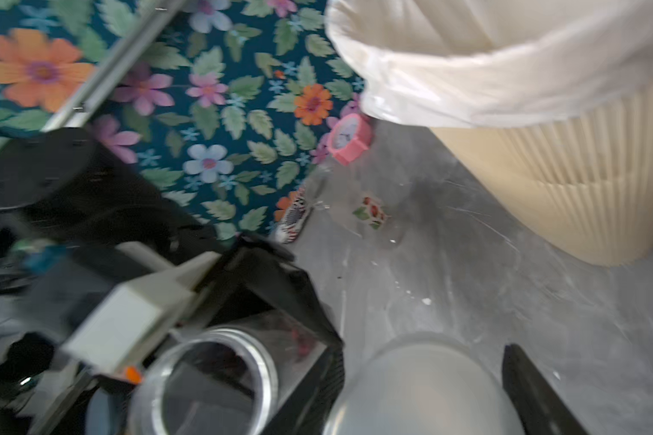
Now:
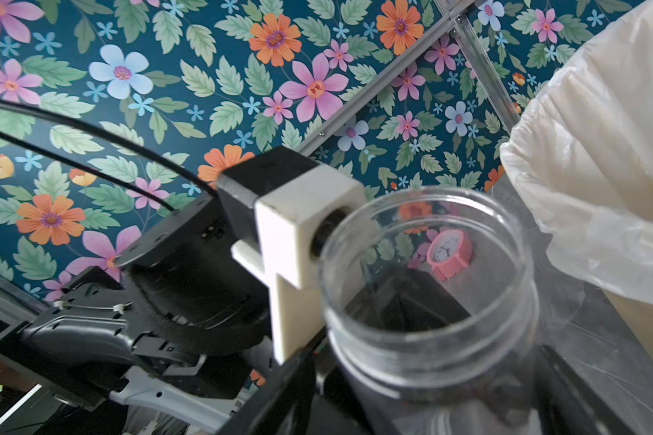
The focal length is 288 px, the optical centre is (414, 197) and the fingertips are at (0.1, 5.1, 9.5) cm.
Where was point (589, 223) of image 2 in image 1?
[367, 63]
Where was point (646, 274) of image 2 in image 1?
[405, 100]
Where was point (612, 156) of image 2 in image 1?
[448, 12]
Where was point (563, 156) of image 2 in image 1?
[397, 12]
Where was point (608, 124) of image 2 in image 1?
out of view
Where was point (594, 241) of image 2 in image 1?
[371, 78]
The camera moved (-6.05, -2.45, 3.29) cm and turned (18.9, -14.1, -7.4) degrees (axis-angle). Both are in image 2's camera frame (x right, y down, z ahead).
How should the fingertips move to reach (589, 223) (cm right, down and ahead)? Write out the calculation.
Same point in image 1: (367, 63)
Lens distortion: small
Without the rotation = (367, 63) rotated by (-18.9, 14.1, 7.4) degrees = (450, 167)
Disparity in x = 450 - 589 = -139 px
Pixels from centre = 450 - 414 = 36 px
Depth = (focal length * move right - pixels from centre * move ahead) / disparity = (288 * (-6.05) - 36 * 3.29) / (-139) = (-1742.4 - 118.44) / (-139) = -1860.84 / (-139) = 13.4 cm
Right of the camera = (x - centre x) * depth / focal length = (589 - 414) * 13.4 / 288 = 8.1 cm
Down from the camera = (y - centre y) * depth / focal length = (223 - 197) * 13.4 / 288 = 1.2 cm
From the fingertips = (right, down, depth) - fingertips = (8.1, 1.2, 13.4) - (0.1, 5.1, 9.5) = (8.0, -3.9, 3.9) cm
Between the fingers? no
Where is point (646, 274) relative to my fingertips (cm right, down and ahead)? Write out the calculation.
Same point in image 1: (405, 100)
Lens distortion: small
Without the rotation = (405, 100) rotated by (-18.9, 14.1, 7.4) degrees = (482, 202)
Disparity in x = 482 - 646 = -164 px
Pixels from centre = 482 - 414 = 68 px
Depth = (focal length * move right - pixels from centre * move ahead) / disparity = (288 * (-6.05) - 68 * 3.29) / (-164) = (-1742.4 - 223.72) / (-164) = -1966.12 / (-164) = 12.0 cm
Right of the camera ~ 9.6 cm
Down from the camera ~ 3.0 cm
From the fingertips = (right, down, depth) - fingertips = (9.6, 3.0, 12.0) - (0.1, 5.1, 9.5) = (9.5, -2.1, 2.5) cm
Between the fingers? no
